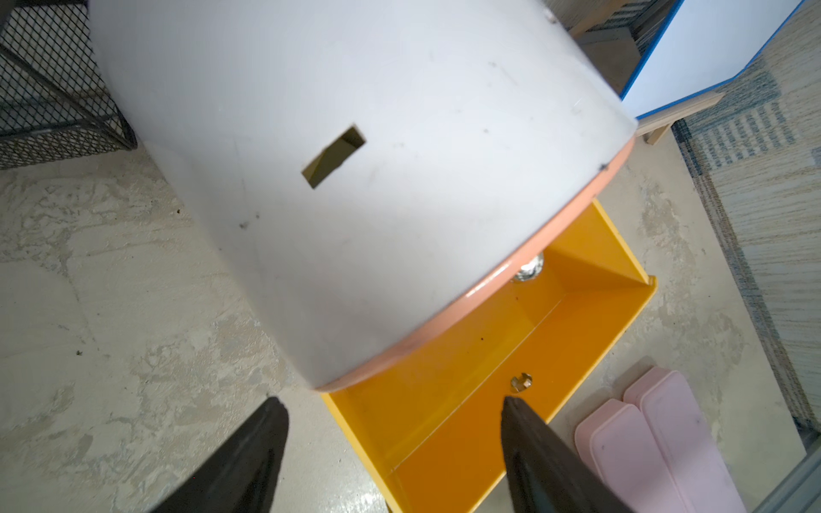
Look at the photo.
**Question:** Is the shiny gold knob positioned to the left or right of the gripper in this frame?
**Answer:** Right.

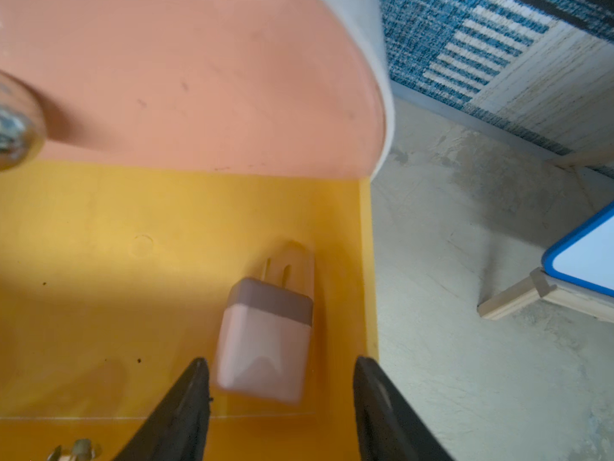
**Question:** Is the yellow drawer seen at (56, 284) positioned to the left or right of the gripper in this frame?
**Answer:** Left.

